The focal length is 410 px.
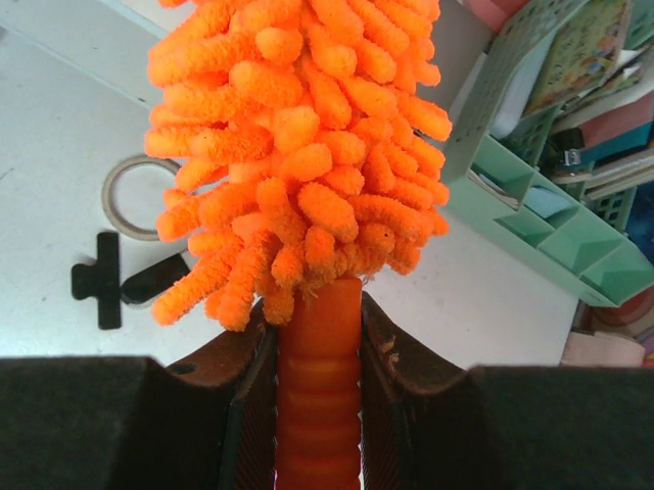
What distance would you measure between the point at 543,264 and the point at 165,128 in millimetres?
582

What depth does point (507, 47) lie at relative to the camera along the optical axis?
1.827 ft

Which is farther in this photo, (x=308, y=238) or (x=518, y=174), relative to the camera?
(x=518, y=174)

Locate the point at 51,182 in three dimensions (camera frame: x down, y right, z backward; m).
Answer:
(-0.070, -0.284, -0.416)

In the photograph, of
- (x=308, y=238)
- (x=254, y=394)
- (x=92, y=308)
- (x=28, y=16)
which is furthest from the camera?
(x=92, y=308)

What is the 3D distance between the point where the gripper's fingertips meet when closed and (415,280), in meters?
0.40

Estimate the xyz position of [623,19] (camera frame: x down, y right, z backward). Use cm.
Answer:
(-24.5, 31.8, -43.0)

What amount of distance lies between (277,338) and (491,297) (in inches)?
20.51

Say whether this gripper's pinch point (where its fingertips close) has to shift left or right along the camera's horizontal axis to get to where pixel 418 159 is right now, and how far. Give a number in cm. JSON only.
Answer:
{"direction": "right", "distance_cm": 2.9}

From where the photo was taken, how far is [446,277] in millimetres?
545

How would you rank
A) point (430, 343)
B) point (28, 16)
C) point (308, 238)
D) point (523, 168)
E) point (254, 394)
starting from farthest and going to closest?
point (430, 343), point (523, 168), point (28, 16), point (308, 238), point (254, 394)

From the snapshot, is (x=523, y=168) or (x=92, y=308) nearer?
(x=92, y=308)

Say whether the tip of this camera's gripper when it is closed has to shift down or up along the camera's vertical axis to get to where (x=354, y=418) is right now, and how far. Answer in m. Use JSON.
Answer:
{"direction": "down", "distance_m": 0.027}

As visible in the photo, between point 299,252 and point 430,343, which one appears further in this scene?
point 430,343

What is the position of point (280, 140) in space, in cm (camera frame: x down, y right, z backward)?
(-2.6, -1.1, -9.8)

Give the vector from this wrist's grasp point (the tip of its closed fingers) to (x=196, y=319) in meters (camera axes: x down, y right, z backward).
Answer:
(0.059, -0.141, -0.295)

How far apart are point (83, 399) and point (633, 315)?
0.75 meters

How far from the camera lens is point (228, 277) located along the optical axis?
4.14 inches

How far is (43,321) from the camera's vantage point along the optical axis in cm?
40.1

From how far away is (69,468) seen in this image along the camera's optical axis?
1.16 inches

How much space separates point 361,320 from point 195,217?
0.05 metres

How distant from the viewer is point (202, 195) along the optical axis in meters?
0.10

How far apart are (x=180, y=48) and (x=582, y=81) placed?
0.48 meters

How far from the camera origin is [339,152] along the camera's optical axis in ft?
0.32

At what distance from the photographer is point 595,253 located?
0.55 metres

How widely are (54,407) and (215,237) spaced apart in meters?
0.08

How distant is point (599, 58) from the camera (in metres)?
0.43
